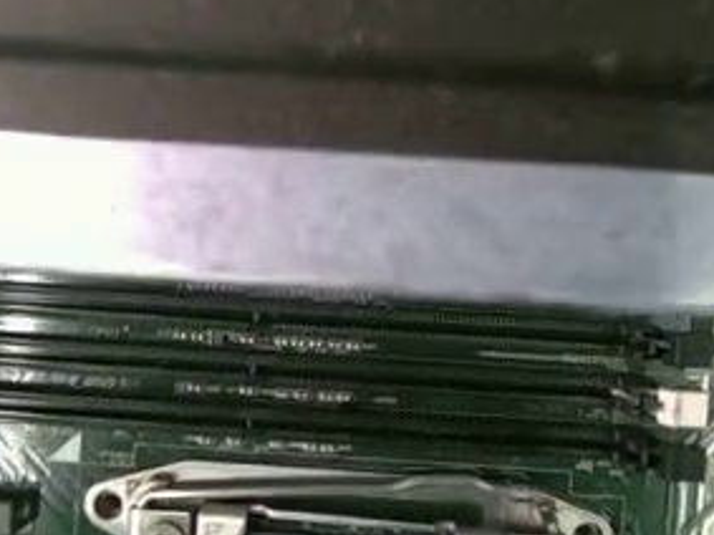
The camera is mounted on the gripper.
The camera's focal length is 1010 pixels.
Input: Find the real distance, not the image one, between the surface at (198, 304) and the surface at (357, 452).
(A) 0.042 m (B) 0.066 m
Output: (A)
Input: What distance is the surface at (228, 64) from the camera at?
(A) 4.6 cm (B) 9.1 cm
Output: (A)
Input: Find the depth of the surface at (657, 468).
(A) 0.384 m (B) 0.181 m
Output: (B)
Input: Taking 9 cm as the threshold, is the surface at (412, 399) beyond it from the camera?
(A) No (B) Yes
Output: (B)
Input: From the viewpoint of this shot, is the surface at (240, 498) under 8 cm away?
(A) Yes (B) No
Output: (B)
